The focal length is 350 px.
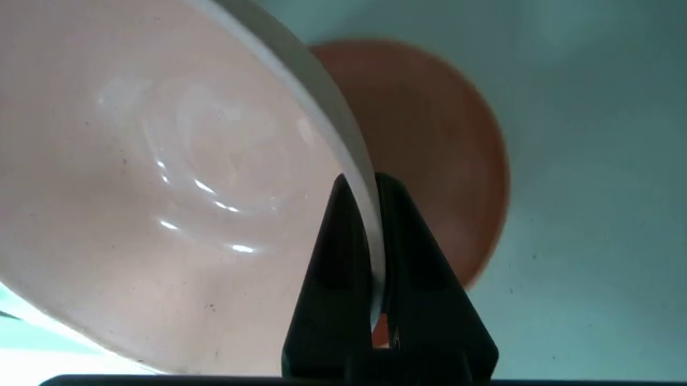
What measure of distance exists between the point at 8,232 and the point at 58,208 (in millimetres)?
17

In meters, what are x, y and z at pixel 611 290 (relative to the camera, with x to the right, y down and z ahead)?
(0.120, 0.043, 0.153)

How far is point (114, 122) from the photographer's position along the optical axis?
144 mm

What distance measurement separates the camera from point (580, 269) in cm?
15.9

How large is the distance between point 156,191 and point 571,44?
26.1 cm

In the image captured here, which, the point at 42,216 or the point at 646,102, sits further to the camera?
the point at 646,102

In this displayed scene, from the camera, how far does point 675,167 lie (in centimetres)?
17.7

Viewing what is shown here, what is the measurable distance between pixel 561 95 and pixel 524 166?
0.196 ft

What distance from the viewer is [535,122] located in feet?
0.672

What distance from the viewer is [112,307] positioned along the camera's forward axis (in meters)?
0.151

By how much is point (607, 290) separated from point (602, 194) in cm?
5.1

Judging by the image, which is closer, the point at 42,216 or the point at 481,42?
the point at 42,216

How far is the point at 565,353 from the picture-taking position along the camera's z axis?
0.146 m

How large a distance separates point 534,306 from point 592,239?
45 mm

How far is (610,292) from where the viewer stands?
15.3 centimetres

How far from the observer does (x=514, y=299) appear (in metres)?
0.159

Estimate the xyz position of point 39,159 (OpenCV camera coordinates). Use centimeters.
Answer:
(-12.2, -1.4, 13.7)

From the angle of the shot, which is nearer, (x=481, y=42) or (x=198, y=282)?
(x=198, y=282)

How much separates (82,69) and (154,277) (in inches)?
3.62

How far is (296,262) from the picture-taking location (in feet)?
0.497

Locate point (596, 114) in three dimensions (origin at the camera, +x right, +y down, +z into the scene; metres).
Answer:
(0.149, -0.047, 0.201)
